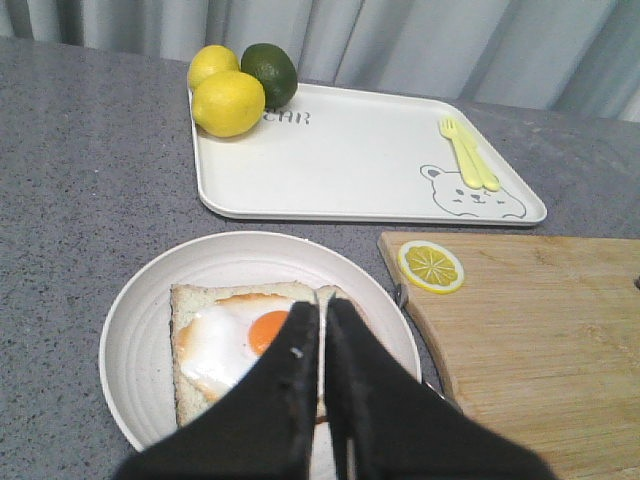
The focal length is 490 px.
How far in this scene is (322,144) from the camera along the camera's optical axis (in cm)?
55.4

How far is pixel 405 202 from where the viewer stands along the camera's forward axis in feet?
1.66

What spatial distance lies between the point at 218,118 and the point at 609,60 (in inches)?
27.35

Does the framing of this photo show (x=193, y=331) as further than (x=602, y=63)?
No

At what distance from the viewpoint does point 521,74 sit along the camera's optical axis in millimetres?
820

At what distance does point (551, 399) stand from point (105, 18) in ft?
2.00

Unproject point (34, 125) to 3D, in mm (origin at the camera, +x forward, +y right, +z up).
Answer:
(458, -265, 85)

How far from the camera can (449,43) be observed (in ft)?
2.44

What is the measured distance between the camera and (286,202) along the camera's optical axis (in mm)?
457

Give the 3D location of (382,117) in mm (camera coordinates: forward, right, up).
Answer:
(646, 81, 132)

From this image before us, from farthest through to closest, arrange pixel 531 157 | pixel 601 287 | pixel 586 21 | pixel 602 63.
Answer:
pixel 602 63 → pixel 586 21 → pixel 531 157 → pixel 601 287

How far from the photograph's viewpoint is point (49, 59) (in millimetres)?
555

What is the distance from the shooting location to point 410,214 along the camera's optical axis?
18.66 inches

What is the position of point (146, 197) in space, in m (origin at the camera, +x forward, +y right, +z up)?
(0.420, -0.149, 0.017)

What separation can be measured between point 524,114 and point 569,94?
0.13 metres

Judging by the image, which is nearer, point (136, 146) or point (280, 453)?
point (280, 453)

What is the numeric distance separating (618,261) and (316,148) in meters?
0.33

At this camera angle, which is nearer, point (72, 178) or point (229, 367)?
point (229, 367)

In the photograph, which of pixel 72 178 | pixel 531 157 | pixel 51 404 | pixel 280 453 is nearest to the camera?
pixel 280 453

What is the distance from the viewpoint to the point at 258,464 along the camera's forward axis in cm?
5.9

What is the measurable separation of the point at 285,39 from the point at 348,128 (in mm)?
152

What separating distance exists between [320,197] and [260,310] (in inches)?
6.81

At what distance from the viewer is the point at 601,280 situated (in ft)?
1.51
